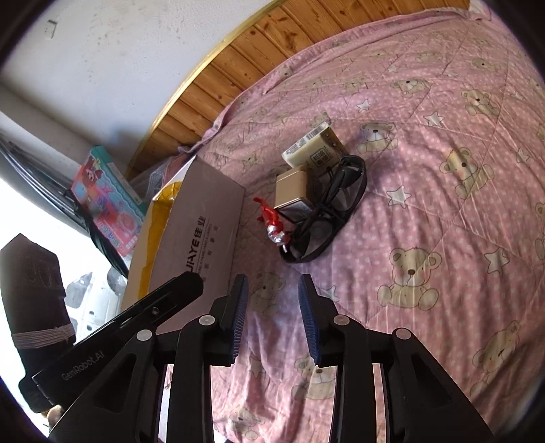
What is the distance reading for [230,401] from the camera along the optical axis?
21.1 cm

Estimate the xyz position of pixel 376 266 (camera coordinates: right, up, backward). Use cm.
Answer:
(10.4, -3.9, -18.3)

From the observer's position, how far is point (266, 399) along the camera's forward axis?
0.186 m

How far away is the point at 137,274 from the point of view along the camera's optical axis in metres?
0.397

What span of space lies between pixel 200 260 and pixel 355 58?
0.549m

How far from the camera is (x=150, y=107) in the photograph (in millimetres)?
617

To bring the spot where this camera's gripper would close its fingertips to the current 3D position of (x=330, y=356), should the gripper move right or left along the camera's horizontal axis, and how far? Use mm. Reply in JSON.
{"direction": "right", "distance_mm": 21}

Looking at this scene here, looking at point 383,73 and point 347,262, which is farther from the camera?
point 383,73

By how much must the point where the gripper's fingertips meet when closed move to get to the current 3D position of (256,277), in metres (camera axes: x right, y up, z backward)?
(-0.020, -0.035, -0.157)

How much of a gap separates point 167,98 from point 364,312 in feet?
2.716

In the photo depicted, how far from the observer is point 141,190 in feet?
2.650

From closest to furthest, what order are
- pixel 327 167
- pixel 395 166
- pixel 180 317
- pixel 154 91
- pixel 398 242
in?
1. pixel 398 242
2. pixel 395 166
3. pixel 180 317
4. pixel 327 167
5. pixel 154 91

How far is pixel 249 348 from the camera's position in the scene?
0.784 feet

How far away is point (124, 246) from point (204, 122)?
0.689 meters

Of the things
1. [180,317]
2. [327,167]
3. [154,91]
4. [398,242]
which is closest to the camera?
[398,242]

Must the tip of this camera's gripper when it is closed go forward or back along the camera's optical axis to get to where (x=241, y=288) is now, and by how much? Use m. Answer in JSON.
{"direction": "back", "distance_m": 0.023}

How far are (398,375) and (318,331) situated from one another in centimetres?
3.6

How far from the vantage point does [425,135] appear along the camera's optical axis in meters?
0.187

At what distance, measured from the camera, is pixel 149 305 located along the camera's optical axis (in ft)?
0.327

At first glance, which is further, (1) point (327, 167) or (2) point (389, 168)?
(1) point (327, 167)

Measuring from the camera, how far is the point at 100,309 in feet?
9.474

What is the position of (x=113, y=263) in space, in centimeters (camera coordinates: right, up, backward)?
(-64.1, -15.5, -67.9)

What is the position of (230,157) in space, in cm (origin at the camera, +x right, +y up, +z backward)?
(-10.4, 17.8, -52.0)

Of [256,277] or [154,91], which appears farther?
[154,91]

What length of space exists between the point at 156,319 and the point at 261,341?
6.57 inches

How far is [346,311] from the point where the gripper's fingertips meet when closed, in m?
0.104

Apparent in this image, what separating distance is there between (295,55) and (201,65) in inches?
11.27
